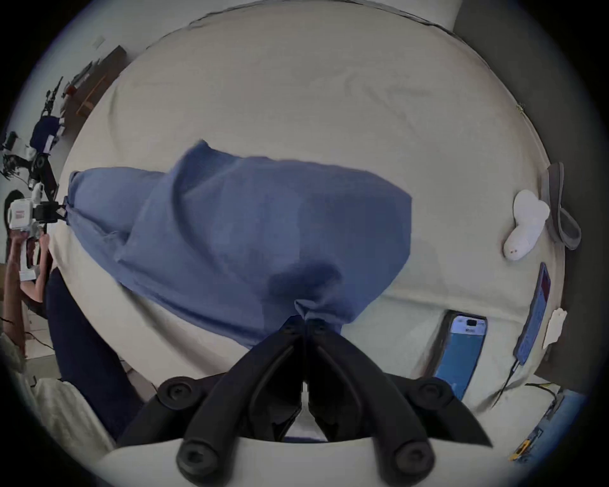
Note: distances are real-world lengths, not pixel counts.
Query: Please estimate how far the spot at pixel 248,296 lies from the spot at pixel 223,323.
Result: About 5.0 cm.
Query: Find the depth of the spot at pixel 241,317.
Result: Depth: 18.5 cm.
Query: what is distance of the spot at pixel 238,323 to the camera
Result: 18.5 cm.
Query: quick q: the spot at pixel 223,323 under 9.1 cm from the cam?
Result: no
